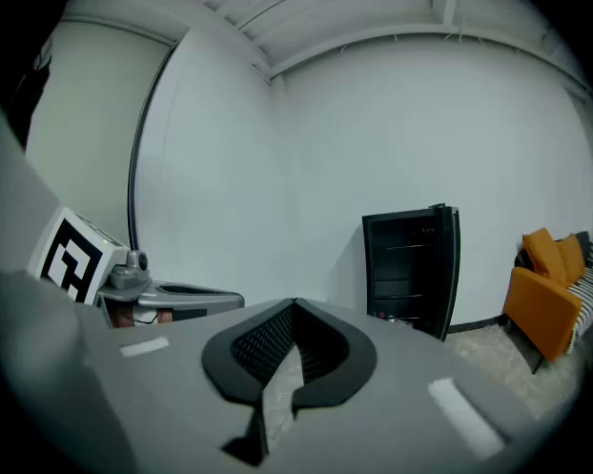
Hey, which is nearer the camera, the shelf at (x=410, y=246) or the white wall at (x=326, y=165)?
The shelf.

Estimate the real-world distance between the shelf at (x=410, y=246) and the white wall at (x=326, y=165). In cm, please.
82.6 cm.

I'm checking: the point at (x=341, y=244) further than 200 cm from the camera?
No.

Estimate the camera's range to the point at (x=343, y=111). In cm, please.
90.2 cm.

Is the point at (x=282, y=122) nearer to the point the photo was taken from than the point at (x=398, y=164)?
No.

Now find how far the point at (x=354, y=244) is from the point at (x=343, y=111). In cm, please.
108.0 cm.

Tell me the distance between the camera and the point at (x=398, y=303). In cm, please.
80.6 cm.

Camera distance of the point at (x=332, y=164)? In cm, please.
101.1 cm.

